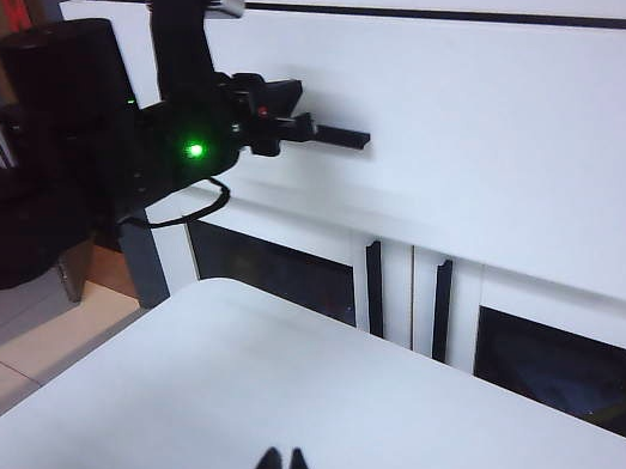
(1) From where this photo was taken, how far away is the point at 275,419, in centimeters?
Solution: 47.9 cm.
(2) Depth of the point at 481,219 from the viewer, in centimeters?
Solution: 46.8 cm.
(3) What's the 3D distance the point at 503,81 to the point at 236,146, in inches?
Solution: 7.9 in.
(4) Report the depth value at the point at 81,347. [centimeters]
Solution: 174.6 cm.
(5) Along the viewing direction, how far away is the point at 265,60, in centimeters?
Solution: 51.8 cm.
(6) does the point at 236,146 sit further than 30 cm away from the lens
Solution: Yes.
